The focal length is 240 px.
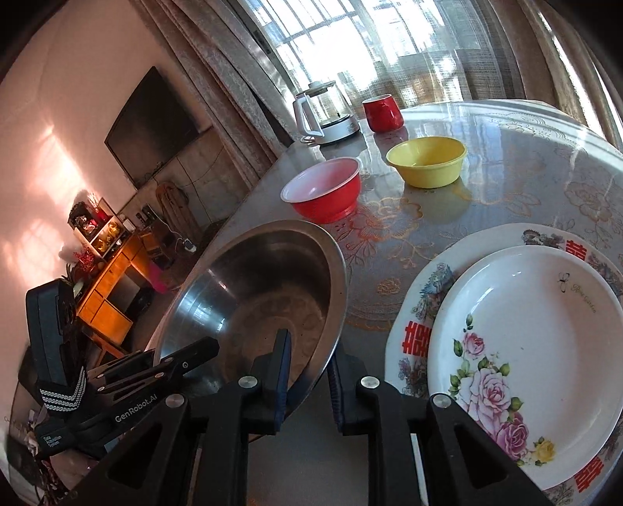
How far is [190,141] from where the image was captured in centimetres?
122.4

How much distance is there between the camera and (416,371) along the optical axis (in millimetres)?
111

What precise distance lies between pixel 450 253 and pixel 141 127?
1.905 meters

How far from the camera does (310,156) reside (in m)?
0.568

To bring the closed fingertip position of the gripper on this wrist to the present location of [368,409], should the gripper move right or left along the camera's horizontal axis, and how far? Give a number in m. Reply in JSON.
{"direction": "right", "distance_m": 0.020}

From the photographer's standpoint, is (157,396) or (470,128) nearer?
(157,396)

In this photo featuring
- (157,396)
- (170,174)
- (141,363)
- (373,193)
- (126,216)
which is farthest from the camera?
(126,216)

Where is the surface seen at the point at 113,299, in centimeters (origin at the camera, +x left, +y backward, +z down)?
(220.4, -206.5, 31.2)

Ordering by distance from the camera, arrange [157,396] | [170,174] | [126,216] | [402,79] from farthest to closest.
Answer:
[126,216], [170,174], [402,79], [157,396]

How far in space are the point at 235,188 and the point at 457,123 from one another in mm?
1355

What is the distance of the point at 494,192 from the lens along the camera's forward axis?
20.9 cm

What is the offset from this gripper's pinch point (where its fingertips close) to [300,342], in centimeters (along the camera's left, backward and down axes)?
(0.5, -3.5, 1.3)

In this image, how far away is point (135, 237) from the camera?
2140 mm

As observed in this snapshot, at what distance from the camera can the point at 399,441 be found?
0.049 meters

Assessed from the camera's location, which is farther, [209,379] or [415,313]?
[209,379]

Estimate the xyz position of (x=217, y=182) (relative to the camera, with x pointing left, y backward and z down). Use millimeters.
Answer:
(591, -1447, -598)

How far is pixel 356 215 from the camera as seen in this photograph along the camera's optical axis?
29.7cm

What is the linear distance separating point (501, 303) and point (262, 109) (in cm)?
109.2

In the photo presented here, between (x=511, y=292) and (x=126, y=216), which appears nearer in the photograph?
(x=511, y=292)

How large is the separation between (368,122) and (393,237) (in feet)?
1.385

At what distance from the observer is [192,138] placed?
1208mm

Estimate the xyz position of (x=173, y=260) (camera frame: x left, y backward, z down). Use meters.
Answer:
(1.125, -1.815, -0.095)

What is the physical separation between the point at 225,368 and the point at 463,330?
0.181 m

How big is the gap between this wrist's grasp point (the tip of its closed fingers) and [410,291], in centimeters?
6.9

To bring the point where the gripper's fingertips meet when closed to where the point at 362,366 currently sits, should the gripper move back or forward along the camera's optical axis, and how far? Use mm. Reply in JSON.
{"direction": "back", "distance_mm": 39}

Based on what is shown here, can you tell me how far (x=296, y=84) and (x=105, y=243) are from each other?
2.715 m

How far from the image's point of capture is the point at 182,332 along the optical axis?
0.187 metres
